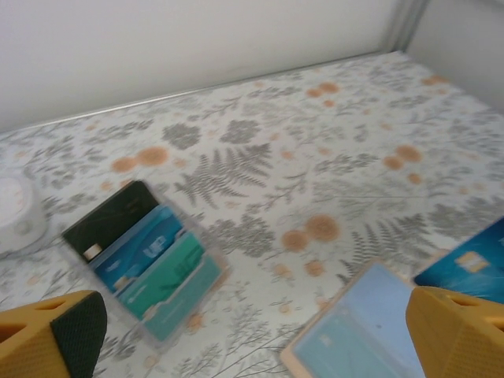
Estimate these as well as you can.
**Which of the two, the card holder near (154,305) or the floral cloth near (320,171), is closer to the gripper's fingertips right now?**
The card holder

**Does the card stand near (160,326) appear to the left or to the right of the floral cloth near (320,171) in the frame?**
Left

**To get the card stand near (160,326) over to the floral cloth near (320,171), would it have to move closer to the camera or farther from the camera?**
Farther

**Which direction in the image, down or up, should the floral cloth near (320,171) be moved toward the card stand near (160,326)?**
Down

